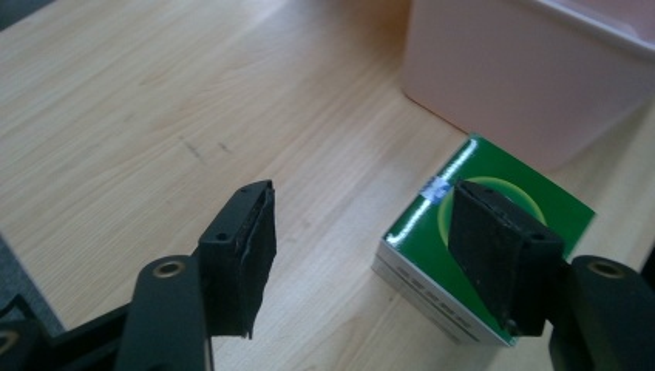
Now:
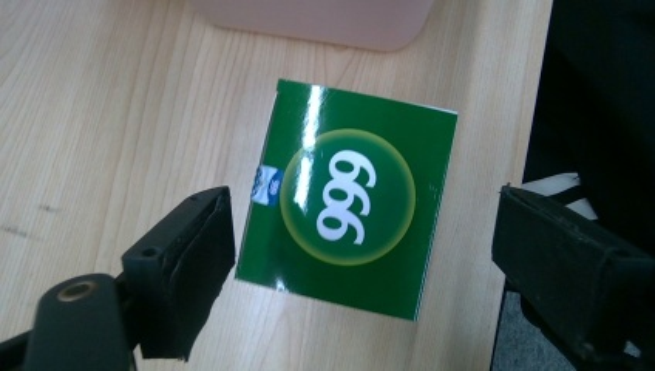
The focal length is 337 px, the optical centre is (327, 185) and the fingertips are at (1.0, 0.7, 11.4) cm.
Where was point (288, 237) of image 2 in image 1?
[434, 224]
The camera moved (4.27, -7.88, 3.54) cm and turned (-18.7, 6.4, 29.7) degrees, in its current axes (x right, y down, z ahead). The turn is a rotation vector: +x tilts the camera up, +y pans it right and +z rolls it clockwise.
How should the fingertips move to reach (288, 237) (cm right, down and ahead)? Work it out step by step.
Match in image 1: (434, 224)
Lens distortion: small
Without the rotation = (434, 224) rotated by (18.7, -6.4, -29.7) degrees = (375, 68)
Disparity in y = 68 - 237 = -169 px
Pixels from centre = 68 - 185 = -117 px
Depth = (focal length · move down - pixels from centre · move ahead) / disparity = (337 · (-7.88) - (-117) · 3.54) / (-169) = (-2655.56 - (-414.18)) / (-169) = -2241.38 / (-169) = 13.3 cm
Right of the camera = (x - centre x) · depth / focal length = (288 - 327) · 13.3 / 337 = -1.5 cm
Down from the camera = (y - centre y) · depth / focal length = (237 - 185) · 13.3 / 337 = 2.1 cm
From the fingertips = (right, down, depth) - fingertips = (-1.5, 2.1, 13.3) - (1.0, 0.7, 11.4) = (-2.5, 1.4, 1.9) cm
Would closing now pinch that exact spot? no
